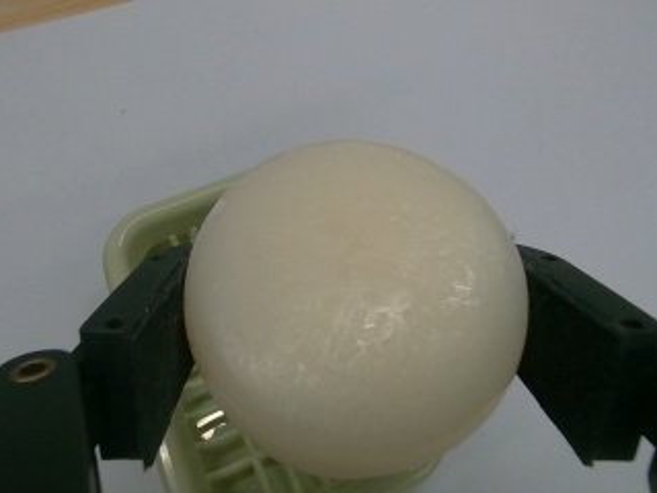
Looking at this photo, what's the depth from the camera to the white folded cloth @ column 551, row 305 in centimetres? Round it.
I can't find the white folded cloth in this picture.
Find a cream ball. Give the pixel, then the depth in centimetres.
column 356, row 309, 7 cm
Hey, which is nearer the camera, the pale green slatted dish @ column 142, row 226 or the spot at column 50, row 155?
the pale green slatted dish @ column 142, row 226
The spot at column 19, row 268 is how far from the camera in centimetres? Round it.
18 cm
